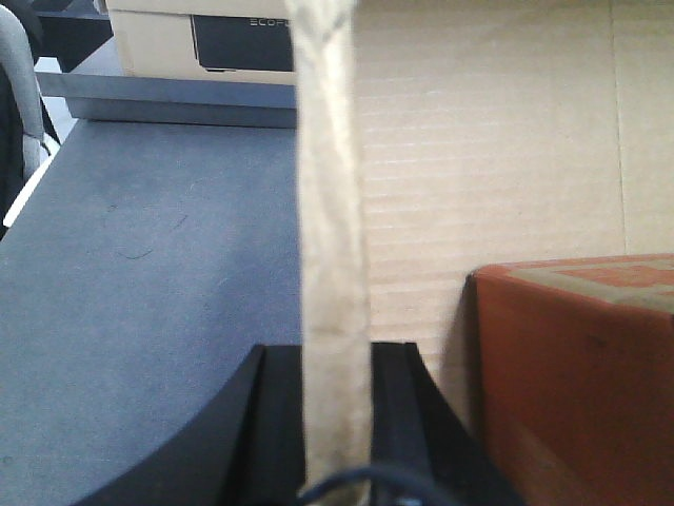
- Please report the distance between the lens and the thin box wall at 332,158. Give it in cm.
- ~7.6 cm
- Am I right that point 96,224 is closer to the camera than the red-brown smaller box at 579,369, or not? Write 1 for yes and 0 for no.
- 0
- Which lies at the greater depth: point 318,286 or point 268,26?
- point 268,26
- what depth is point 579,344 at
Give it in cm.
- ~15.0 cm
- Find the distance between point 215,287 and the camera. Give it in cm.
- ~59.9 cm
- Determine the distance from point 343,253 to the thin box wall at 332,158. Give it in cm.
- ~1.4 cm
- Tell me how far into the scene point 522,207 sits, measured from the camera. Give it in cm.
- ~25.2 cm
